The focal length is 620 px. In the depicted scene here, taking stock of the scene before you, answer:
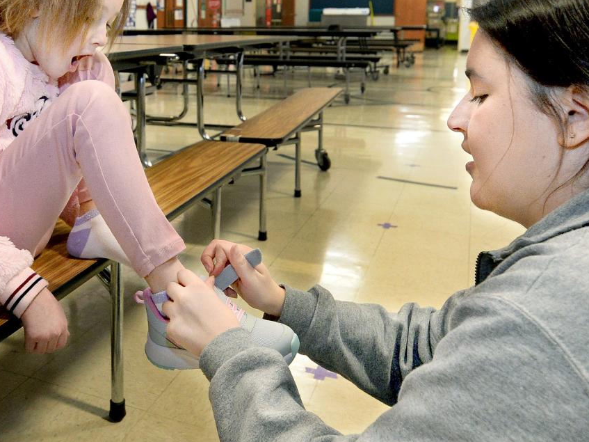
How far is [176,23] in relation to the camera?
13.6 meters

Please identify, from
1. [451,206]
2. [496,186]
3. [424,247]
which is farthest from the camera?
[451,206]

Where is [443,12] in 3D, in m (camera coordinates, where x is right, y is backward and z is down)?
(4.40, -18.13, -6.15)

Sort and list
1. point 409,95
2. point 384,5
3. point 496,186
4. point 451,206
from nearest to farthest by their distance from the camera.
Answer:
point 496,186 → point 451,206 → point 409,95 → point 384,5

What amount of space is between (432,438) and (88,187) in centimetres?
81

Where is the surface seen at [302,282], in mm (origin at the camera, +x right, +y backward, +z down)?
(29, -2150, 213)

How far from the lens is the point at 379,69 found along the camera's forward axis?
35.8ft

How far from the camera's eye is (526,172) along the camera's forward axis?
60 cm

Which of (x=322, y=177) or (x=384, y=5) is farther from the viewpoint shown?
(x=384, y=5)

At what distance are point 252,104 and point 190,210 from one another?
365 centimetres

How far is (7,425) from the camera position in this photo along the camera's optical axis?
4.43ft

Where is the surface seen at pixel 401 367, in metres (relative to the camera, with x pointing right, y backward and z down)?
(0.15, -0.86, 0.20)

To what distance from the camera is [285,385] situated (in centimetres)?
60

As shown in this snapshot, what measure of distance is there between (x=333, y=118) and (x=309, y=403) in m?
4.39

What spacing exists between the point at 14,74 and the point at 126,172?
0.96ft

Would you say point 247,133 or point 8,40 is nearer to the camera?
point 8,40

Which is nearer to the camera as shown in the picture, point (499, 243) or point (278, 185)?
point (499, 243)

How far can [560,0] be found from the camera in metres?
0.55

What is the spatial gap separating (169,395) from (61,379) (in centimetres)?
28

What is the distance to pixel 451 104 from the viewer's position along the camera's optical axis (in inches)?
266

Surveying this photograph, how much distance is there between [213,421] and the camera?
140 cm

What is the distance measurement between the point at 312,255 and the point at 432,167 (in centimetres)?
179

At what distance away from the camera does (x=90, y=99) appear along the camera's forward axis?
107 cm
